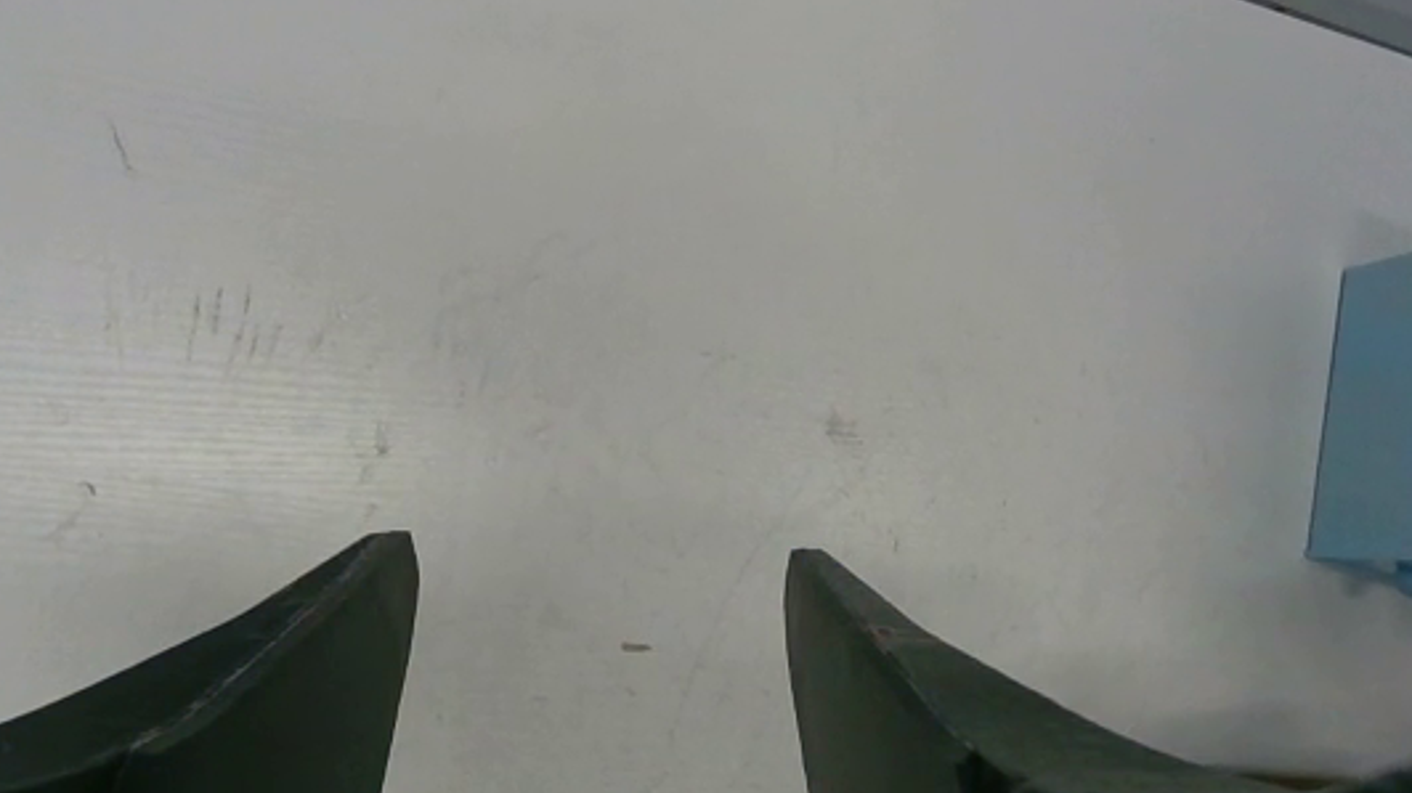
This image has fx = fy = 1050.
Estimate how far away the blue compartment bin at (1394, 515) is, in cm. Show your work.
Actual size ≈ 17.2 cm
Opposite edges: (1397, 258), (1397, 584)
Size in pixels = 584 - 258 = 326 px
Depth = focal length × actual size / size in pixels = 1050 × 17.2 / 326 = 55.4 cm
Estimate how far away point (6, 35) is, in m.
0.342
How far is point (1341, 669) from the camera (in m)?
0.556
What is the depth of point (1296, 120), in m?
0.570
